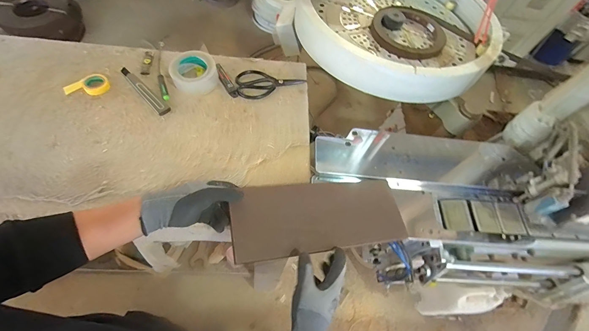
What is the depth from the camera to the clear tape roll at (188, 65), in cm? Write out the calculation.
Edges: (168, 72), (217, 72)
Real size across the view ≈ 12.8 cm
Size in the image = 217 - 168 = 49 px
Focal length ≈ 290 px
Distance = focal length * real size / size in the image = 290 * 12.8 / 49 = 75.8 cm
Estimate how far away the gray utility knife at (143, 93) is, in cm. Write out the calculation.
Edges: (121, 68), (166, 113)
Real size across the view ≈ 16.1 cm
Size in the image = sqrt((166 - 121)^2 + (113 - 68)^2) = 64 px
Distance = focal length * real size / size in the image = 290 * 16.1 / 64 = 73.0 cm
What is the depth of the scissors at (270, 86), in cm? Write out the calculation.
Edges: (235, 82), (306, 82)
Real size across the view ≈ 19.5 cm
Size in the image = 306 - 235 = 71 px
Distance = focal length * real size / size in the image = 290 * 19.5 / 71 = 79.6 cm
